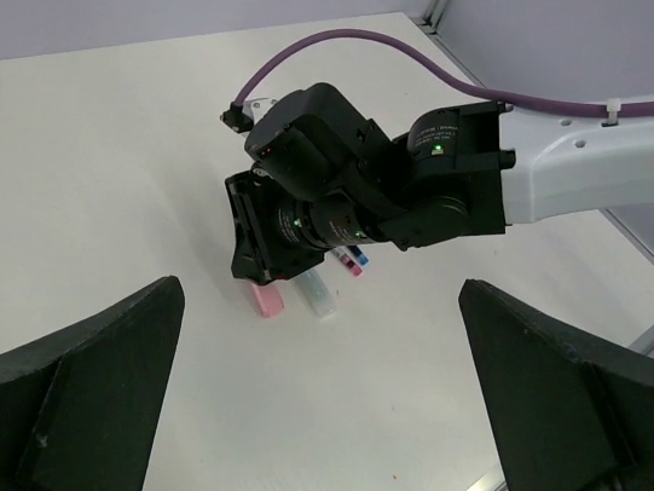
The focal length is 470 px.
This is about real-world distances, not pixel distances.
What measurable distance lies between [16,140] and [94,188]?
0.108 metres

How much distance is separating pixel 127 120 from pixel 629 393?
61.7 cm

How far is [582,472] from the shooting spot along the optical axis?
0.087 meters

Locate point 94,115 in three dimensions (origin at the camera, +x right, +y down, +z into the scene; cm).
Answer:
(-28.6, -16.0, 57.6)

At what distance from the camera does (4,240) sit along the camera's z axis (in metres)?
0.463

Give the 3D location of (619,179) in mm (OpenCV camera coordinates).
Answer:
(161, -36, 254)

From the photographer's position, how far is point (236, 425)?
16.75 inches

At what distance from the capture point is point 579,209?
0.275 meters

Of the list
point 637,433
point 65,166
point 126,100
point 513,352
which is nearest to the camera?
point 637,433

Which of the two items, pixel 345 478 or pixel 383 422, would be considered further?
pixel 383 422

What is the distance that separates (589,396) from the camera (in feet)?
0.277

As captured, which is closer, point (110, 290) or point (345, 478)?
point (345, 478)

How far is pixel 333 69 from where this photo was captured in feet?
2.462

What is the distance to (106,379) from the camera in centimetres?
10.2

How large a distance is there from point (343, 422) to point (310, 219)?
8.33 inches

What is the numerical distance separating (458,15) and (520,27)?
0.471ft

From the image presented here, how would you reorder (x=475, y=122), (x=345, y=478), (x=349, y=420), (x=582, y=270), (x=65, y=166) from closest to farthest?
(x=475, y=122), (x=345, y=478), (x=349, y=420), (x=65, y=166), (x=582, y=270)

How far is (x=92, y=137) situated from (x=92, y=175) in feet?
0.198

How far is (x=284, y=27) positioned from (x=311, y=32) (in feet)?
0.151

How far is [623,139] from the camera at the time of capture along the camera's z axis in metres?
0.244

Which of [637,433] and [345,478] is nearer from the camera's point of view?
[637,433]

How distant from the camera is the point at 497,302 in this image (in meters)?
0.128

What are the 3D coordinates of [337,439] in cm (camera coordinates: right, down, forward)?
(1.0, 18.0, 44.1)
